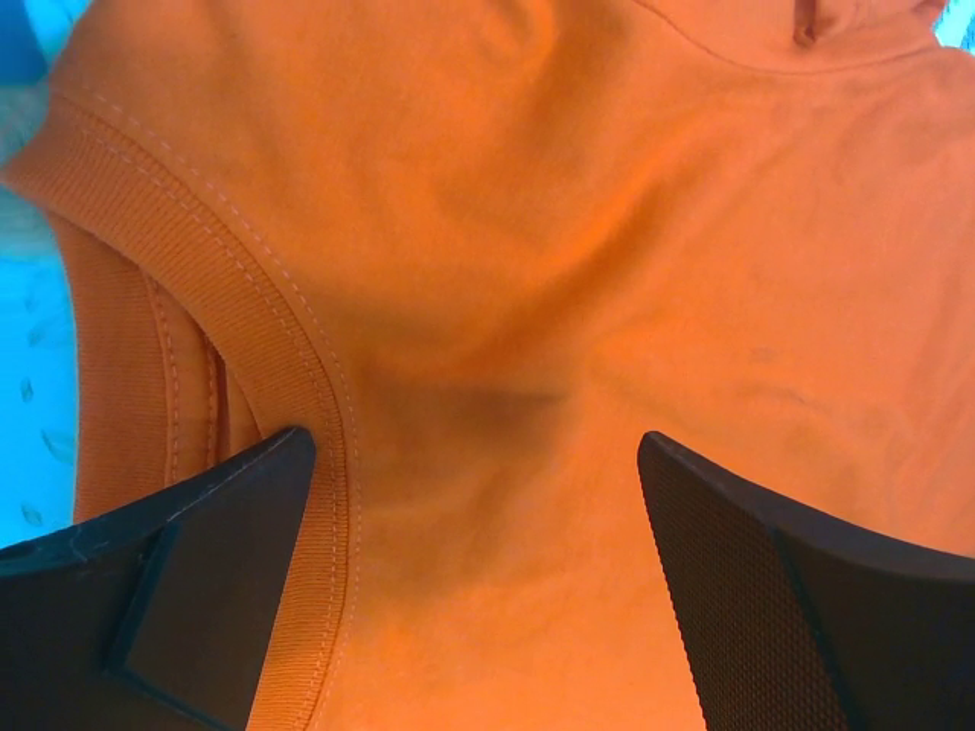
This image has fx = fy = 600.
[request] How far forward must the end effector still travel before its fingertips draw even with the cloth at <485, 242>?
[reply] Something like 0.04 m.
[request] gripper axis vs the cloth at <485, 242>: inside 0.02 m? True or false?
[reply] false
